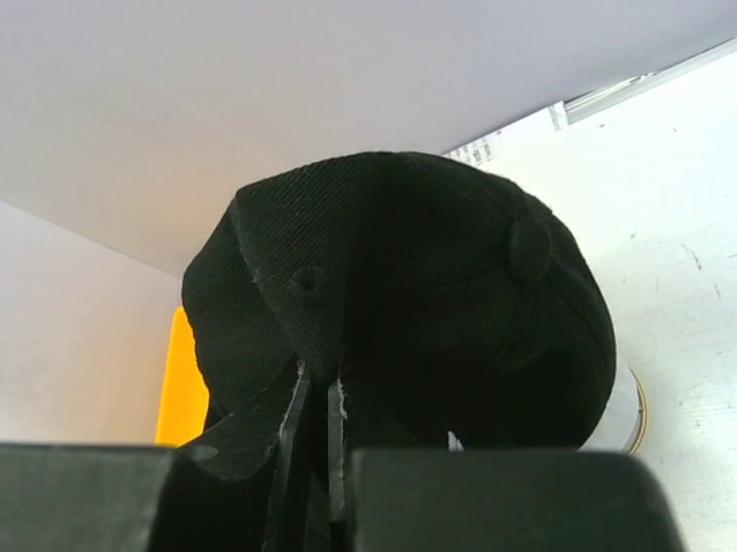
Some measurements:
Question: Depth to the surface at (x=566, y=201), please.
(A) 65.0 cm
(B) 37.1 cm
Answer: A

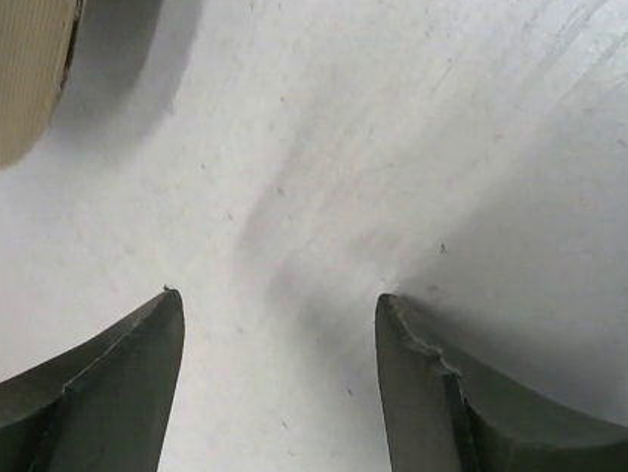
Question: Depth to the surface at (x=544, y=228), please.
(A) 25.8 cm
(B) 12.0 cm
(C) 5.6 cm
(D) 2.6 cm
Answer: B

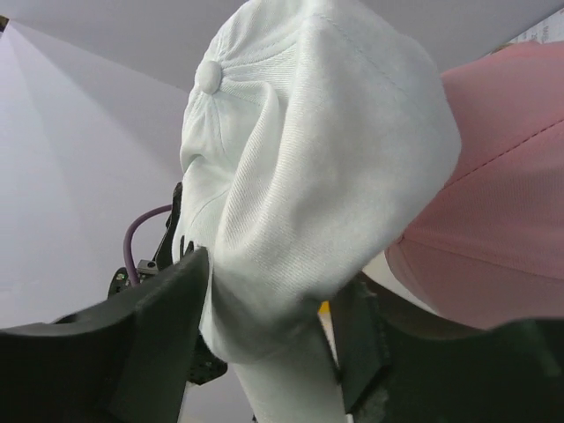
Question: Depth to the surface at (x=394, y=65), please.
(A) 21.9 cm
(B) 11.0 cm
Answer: B

